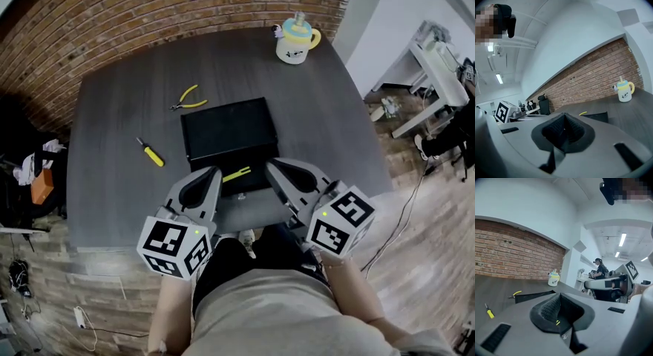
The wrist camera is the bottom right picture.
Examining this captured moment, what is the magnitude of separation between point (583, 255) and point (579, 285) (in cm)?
107.9

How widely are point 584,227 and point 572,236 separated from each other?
0.410 metres

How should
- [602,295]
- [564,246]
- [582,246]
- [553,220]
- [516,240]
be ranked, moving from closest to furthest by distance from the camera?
[602,295], [516,240], [553,220], [564,246], [582,246]

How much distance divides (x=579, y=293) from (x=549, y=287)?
0.342 meters

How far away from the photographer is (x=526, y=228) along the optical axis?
0.514 m

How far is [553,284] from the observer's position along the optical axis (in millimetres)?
604

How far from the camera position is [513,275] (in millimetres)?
560

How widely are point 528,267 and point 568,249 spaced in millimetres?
887

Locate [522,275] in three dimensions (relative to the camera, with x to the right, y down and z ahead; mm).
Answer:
(-608, 133, 652)

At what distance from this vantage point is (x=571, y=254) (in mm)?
1126

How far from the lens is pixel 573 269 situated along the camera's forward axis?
1243 millimetres

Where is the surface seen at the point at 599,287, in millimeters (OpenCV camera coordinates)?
(99, 57, 128)

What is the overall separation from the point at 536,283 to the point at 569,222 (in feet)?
4.547

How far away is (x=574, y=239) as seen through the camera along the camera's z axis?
1.096 meters

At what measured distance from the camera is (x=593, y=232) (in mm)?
2269

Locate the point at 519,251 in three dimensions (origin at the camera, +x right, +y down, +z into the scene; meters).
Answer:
(-0.605, -0.213, 0.581)

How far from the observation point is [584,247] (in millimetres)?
1271

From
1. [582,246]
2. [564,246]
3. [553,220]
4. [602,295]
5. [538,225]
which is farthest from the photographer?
[582,246]

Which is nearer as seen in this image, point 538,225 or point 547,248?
point 538,225

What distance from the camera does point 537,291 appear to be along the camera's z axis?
407mm

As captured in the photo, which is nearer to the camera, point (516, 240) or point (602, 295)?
point (602, 295)

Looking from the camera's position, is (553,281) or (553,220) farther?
(553,220)

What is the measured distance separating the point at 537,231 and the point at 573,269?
1023 mm
